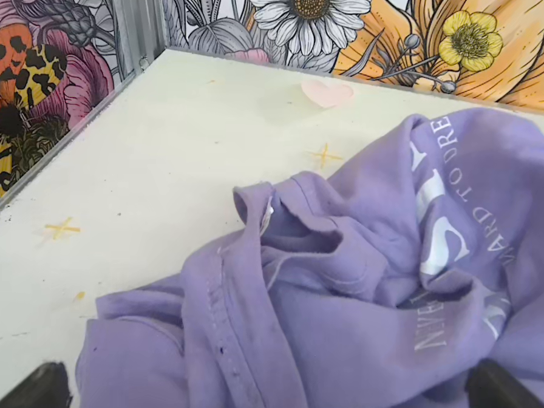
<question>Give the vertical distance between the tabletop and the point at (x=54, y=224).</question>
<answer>0.000 meters.</answer>
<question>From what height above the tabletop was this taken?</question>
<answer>0.208 meters.</answer>
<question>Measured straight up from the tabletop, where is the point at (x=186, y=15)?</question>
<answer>0.020 meters.</answer>
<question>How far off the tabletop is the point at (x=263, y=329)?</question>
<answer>0.080 meters.</answer>
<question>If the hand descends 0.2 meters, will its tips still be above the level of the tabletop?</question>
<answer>No.</answer>
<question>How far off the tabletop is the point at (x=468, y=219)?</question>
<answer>0.064 meters.</answer>
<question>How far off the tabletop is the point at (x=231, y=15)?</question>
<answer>0.028 meters.</answer>
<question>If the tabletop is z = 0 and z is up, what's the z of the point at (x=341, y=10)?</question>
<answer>0.050 meters.</answer>
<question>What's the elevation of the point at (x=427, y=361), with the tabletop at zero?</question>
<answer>0.078 meters.</answer>
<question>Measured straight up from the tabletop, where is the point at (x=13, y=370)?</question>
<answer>0.000 meters.</answer>
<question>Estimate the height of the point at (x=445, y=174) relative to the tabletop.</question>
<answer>0.075 meters.</answer>
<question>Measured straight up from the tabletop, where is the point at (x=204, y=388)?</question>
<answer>0.065 meters.</answer>
